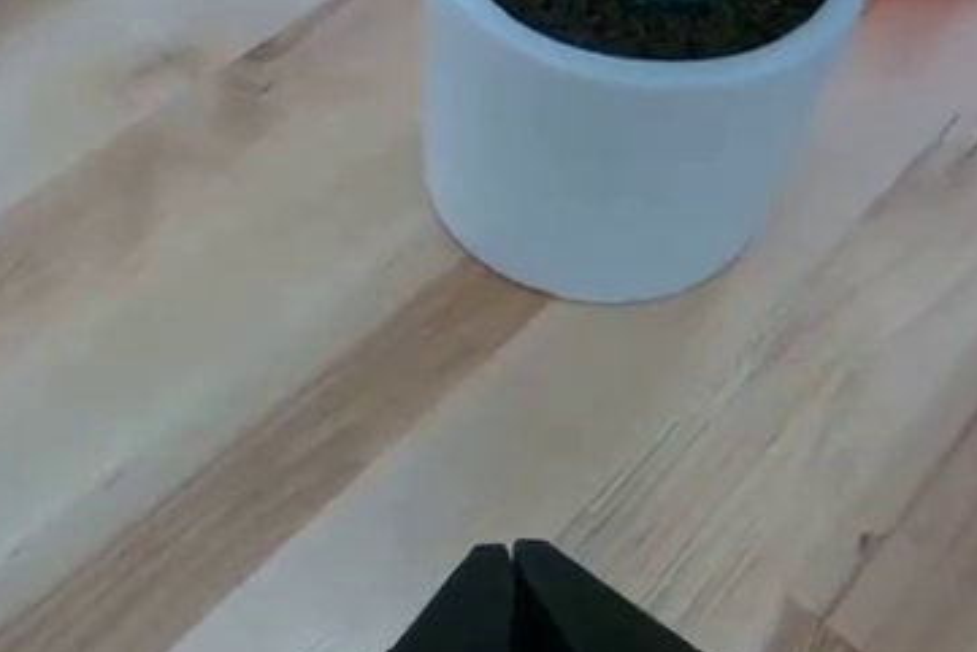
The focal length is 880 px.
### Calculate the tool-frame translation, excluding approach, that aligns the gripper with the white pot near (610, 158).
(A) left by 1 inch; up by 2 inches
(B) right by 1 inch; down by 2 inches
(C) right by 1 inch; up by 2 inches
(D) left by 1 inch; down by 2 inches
C

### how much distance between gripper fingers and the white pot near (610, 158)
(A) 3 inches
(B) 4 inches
B

